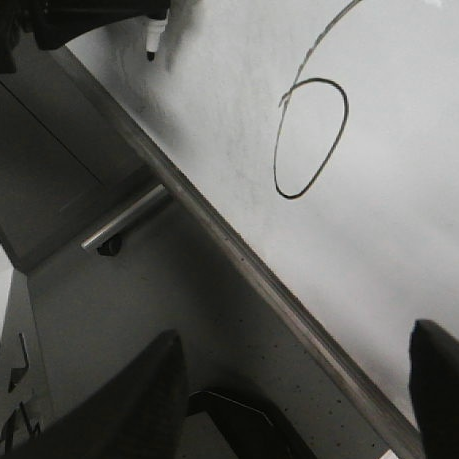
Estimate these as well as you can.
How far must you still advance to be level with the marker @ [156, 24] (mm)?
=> 223 millimeters
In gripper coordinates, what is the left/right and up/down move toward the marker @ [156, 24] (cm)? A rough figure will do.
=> 8 centimeters to the left; 8 centimeters up
